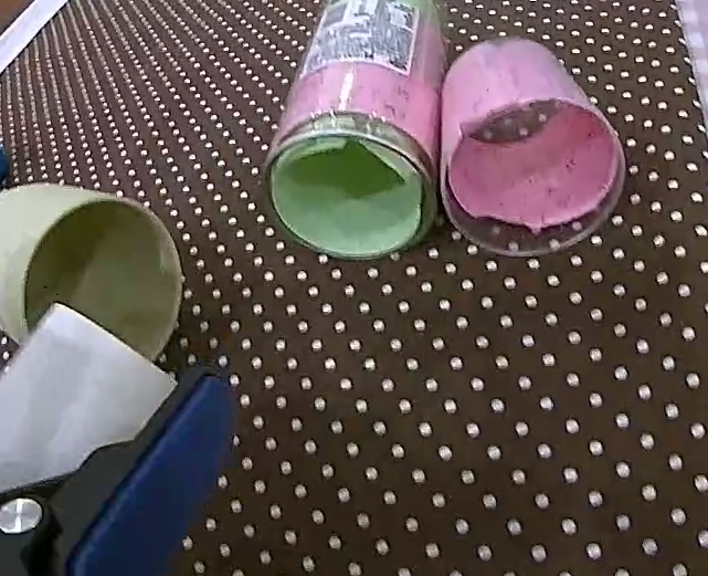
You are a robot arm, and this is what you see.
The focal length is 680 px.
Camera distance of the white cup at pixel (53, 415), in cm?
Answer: 17.2 cm
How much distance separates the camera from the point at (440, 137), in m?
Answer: 0.255 m
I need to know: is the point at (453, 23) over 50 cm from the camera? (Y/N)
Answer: N
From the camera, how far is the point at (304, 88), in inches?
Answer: 10.2 in
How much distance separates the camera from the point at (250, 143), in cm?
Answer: 36.1 cm
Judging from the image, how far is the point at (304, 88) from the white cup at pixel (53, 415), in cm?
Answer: 15.5 cm
